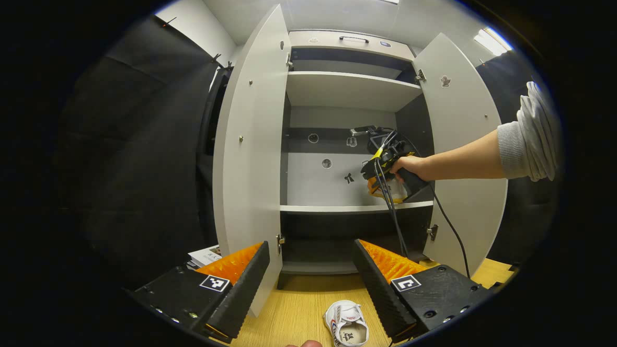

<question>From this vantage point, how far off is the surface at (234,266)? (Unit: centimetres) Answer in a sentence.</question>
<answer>From the look of it, the surface at (234,266) is 10 cm from the camera.</answer>
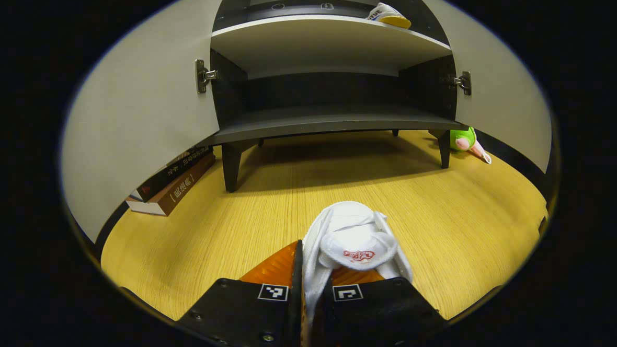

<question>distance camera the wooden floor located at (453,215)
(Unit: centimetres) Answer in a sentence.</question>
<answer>From the lens, the wooden floor located at (453,215) is about 17 cm away.</answer>
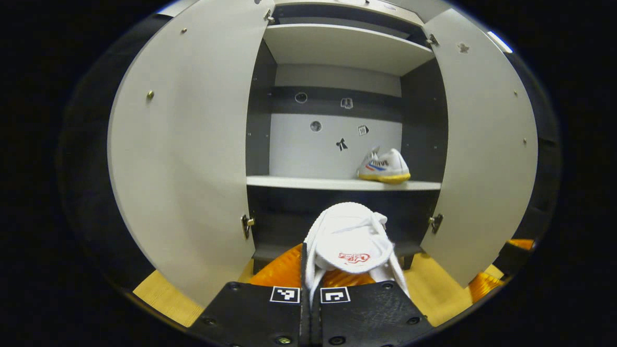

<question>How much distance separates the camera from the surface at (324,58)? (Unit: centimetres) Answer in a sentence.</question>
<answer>The camera is separated from the surface at (324,58) by 44 cm.</answer>
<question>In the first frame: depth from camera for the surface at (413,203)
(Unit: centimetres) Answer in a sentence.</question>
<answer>The surface at (413,203) has a depth from the camera of 37 cm.</answer>
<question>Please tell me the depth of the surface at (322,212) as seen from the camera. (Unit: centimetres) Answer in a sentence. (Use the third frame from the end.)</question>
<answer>The estimated depth of the surface at (322,212) from the camera is 39 cm.</answer>
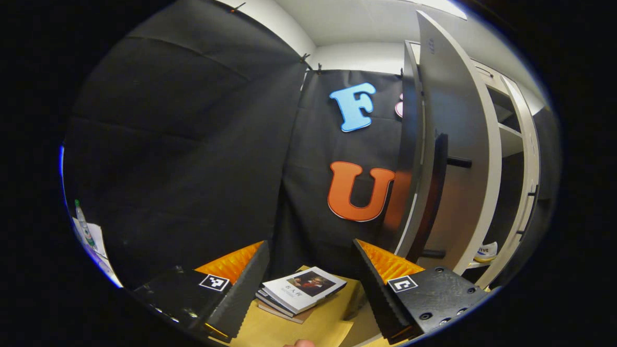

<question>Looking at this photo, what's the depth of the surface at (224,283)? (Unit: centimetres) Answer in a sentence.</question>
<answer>The surface at (224,283) lies at roughly 6 cm from the camera.</answer>
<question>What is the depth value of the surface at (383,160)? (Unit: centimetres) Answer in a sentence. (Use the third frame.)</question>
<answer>Measured from the camera, the surface at (383,160) is 31 cm away.</answer>
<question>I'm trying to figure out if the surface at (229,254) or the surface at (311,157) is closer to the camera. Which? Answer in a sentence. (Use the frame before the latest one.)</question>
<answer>Of the surface at (229,254) and the surface at (311,157), the shallower in depth is the surface at (229,254).</answer>
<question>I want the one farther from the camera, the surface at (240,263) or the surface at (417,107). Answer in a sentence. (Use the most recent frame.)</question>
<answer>Seen from the camera, of the surface at (240,263) and the surface at (417,107) the further one is the surface at (417,107).</answer>
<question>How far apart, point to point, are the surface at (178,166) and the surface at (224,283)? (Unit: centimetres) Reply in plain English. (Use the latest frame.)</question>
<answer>Straight-line distance, the surface at (178,166) to the surface at (224,283): 51 cm.</answer>
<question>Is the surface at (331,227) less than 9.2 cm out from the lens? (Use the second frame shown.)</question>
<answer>no</answer>
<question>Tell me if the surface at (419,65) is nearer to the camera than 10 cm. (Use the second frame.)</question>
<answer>no</answer>
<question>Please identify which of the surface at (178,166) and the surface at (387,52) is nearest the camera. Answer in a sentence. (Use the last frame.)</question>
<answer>Between the surface at (178,166) and the surface at (387,52), the one closer to the camera is the surface at (178,166).</answer>
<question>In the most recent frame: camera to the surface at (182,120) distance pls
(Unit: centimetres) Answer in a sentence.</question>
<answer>The distance from the camera to the surface at (182,120) is 39 cm.</answer>
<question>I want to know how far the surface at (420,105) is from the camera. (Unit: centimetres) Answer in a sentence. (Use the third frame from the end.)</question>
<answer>From where the picture was taken, the surface at (420,105) is about 32 cm away.</answer>
